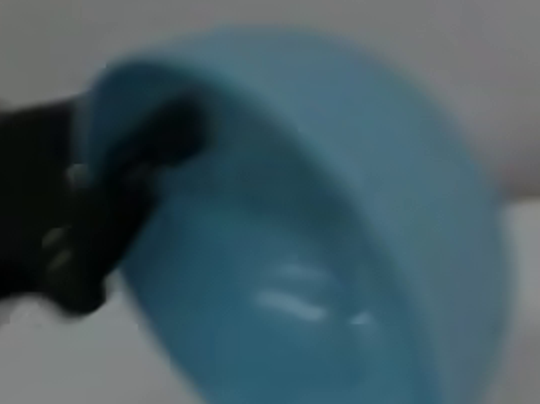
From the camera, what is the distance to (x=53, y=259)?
14.88 inches

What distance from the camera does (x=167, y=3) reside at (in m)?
0.628

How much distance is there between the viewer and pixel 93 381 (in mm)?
702

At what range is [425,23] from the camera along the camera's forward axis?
0.562 meters

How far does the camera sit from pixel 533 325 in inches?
20.19

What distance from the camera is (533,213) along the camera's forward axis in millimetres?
574

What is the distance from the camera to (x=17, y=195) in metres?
0.378

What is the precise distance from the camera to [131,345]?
70.5 centimetres
